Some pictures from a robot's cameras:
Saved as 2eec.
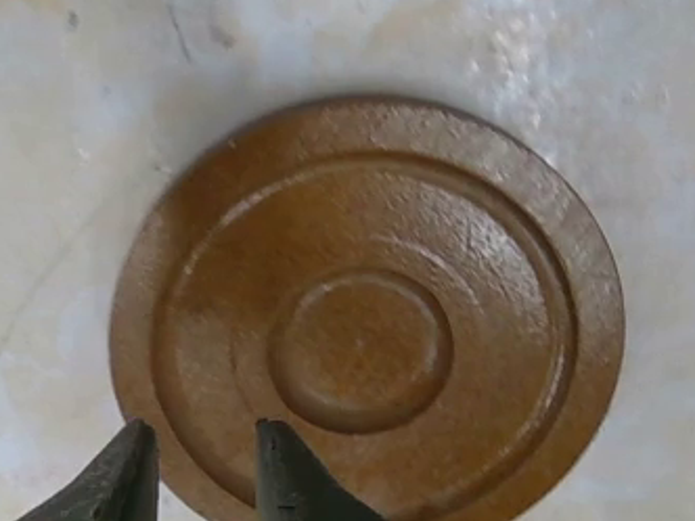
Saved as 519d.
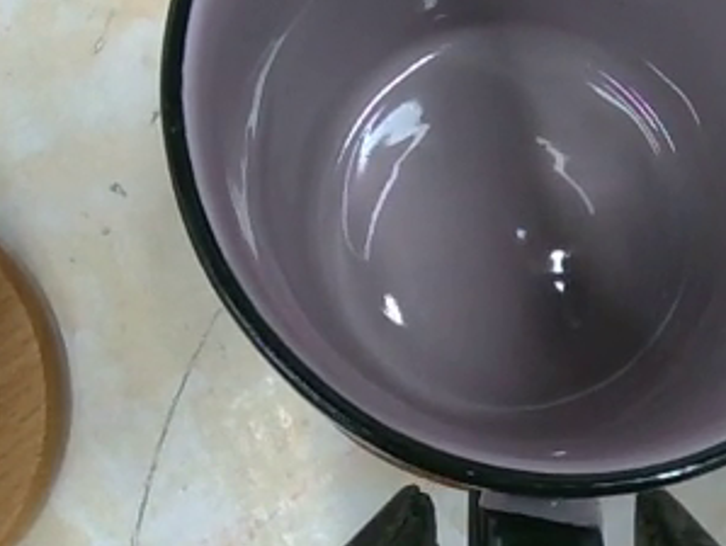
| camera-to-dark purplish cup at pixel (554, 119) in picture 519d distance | 172 mm. |
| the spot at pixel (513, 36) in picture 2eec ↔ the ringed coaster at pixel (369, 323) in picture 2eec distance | 64 mm. |
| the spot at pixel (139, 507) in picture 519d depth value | 197 mm. |
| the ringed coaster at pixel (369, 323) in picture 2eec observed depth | 181 mm. |
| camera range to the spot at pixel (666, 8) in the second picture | 143 mm. |
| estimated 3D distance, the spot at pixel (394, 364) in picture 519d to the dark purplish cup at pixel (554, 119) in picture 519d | 53 mm. |
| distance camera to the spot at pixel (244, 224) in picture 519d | 115 mm. |
